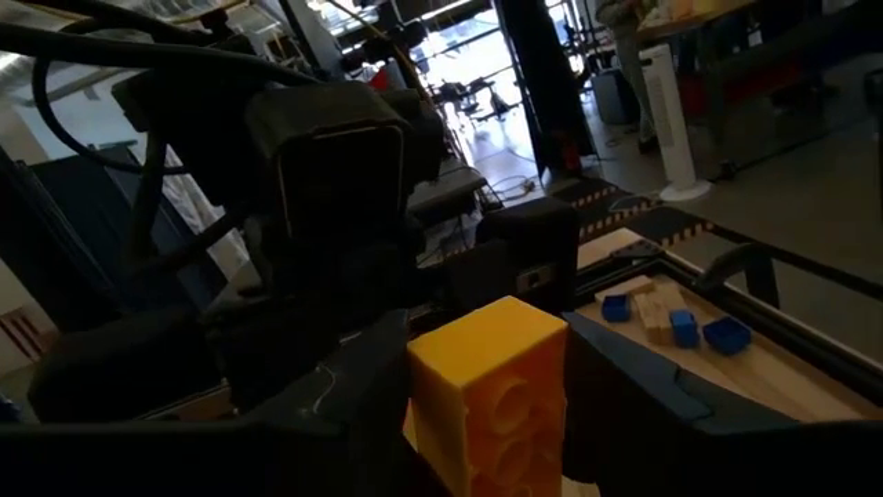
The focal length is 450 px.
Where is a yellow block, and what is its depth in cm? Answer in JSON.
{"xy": [489, 359], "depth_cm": 9.0}
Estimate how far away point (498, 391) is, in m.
0.09
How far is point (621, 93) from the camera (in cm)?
400.7
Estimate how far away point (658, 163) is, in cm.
331.0
